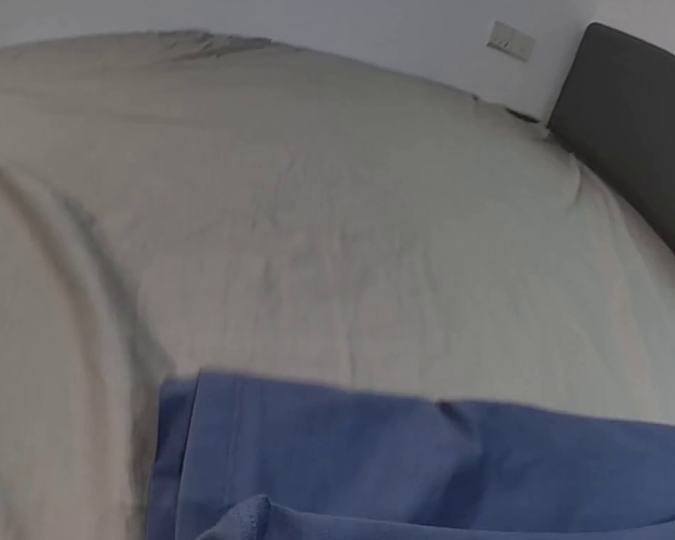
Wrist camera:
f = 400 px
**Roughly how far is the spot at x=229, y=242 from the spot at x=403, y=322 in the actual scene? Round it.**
14 cm

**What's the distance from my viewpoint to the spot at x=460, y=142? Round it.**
74 cm

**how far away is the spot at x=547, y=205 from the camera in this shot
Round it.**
63 cm

